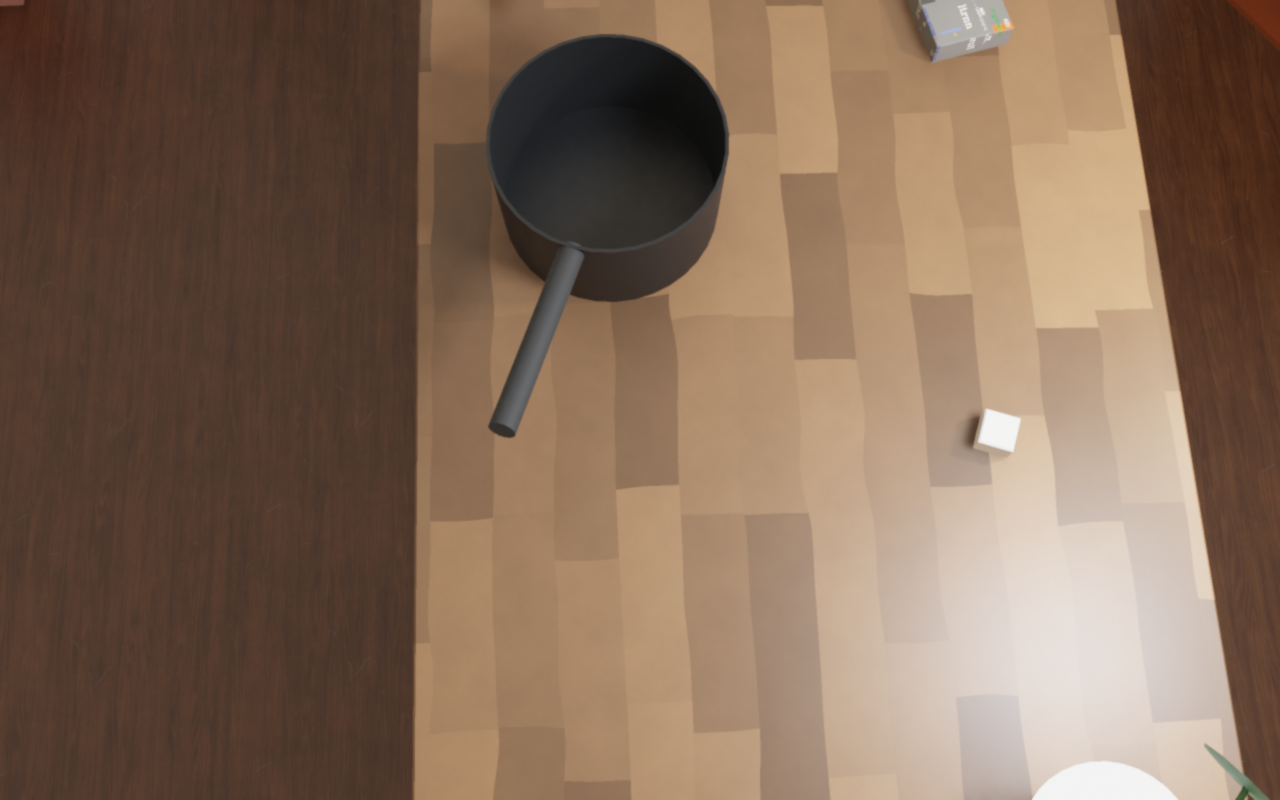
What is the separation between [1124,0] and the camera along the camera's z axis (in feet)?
7.746

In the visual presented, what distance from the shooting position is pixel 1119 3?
2359 millimetres

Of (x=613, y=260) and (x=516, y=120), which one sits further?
(x=516, y=120)

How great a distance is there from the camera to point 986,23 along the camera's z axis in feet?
4.160

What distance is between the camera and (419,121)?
1.271m

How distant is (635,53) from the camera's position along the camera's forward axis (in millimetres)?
1183

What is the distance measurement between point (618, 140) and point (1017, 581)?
52.2 centimetres

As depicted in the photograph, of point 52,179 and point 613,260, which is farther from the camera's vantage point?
point 52,179

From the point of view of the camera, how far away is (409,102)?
230.4 cm

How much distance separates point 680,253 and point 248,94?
4.563 ft

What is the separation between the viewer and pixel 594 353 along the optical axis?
1.202 m

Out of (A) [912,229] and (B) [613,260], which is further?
(A) [912,229]

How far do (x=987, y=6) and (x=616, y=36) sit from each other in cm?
36.1

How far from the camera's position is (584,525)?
45.53 inches

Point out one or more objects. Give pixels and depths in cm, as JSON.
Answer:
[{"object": "block", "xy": [996, 433], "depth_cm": 115.7}]

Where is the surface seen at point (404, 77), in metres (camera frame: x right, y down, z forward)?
(-0.394, -0.540, 2.319)

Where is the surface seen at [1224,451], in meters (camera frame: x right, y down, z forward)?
(0.896, 0.079, 2.122)

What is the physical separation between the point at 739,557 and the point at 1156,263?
45.8 cm
